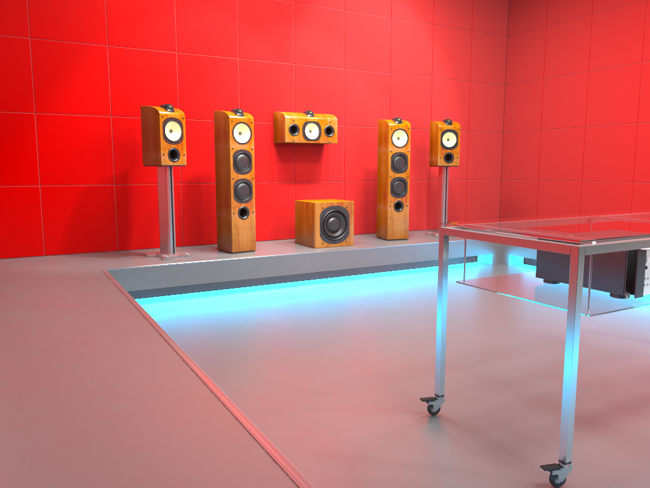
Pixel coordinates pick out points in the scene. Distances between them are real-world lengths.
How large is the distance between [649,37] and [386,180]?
244 centimetres

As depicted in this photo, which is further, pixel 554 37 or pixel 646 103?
pixel 554 37

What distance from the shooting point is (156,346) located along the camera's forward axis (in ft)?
6.55

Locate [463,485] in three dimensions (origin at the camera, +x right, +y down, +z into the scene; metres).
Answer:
(0.39, 0.67, 1.57)

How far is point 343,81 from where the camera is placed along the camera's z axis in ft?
16.6

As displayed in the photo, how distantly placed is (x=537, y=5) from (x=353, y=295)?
147 inches

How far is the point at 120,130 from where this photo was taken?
4.18m

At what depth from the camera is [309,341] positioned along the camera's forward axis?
2870 millimetres

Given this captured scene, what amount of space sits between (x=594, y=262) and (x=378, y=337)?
4.50 ft

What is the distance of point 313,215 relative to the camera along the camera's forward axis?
14.4 feet

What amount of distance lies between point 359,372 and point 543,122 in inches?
164

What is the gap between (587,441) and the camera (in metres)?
1.83

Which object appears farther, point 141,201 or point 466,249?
point 466,249

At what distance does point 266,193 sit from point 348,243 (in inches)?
33.5

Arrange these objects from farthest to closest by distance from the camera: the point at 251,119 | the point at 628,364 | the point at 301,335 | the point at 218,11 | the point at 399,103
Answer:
the point at 399,103 > the point at 218,11 > the point at 251,119 > the point at 301,335 > the point at 628,364

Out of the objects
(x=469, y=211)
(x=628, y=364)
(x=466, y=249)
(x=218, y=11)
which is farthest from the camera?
(x=469, y=211)

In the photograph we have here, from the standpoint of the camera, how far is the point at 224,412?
1.46 metres

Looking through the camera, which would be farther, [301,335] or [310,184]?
[310,184]

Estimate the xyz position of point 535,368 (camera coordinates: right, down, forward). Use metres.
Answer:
(0.93, 0.55, 2.48)

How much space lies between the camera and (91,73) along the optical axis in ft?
13.3

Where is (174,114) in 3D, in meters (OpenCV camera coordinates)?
(-1.02, -0.88, 3.83)

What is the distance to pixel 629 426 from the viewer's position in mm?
1932

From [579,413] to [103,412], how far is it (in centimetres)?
160
